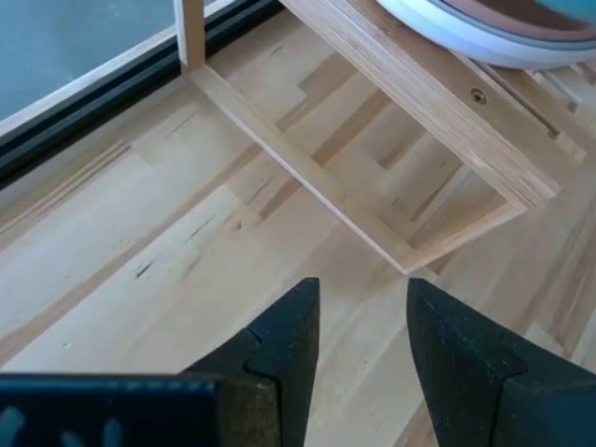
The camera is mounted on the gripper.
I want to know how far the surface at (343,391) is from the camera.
28.2 cm
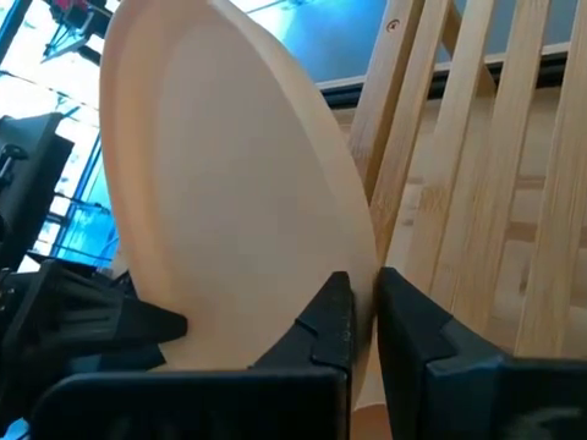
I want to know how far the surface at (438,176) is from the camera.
18.7 cm
